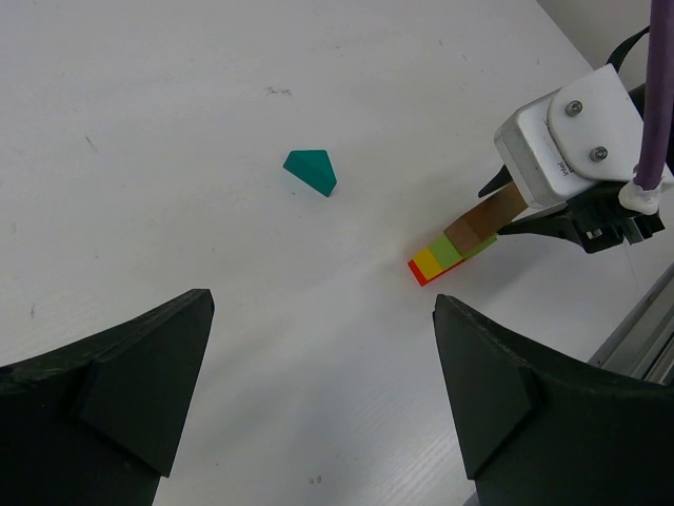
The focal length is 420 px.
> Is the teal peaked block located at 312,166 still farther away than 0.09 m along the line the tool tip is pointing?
Yes
